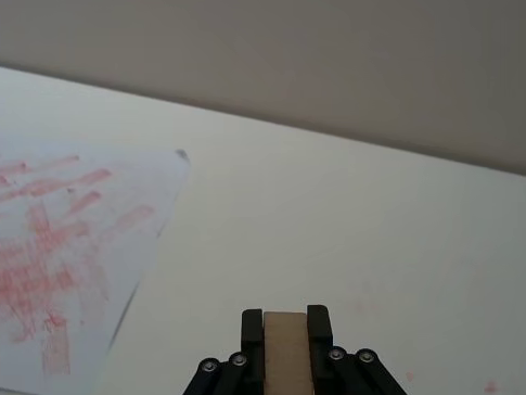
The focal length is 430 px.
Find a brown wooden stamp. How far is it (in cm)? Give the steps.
Pixel: (287, 367)
Edge pixels: (265, 360), (310, 360)
Apparent size = 310 - 265 = 45 px
Real size ~ 1.6 cm
Distance = focal length * real size / apparent size = 430 * 1.6 / 45 = 15.3 cm
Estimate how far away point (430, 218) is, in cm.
33.2
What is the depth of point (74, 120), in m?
0.386
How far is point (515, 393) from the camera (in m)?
0.230
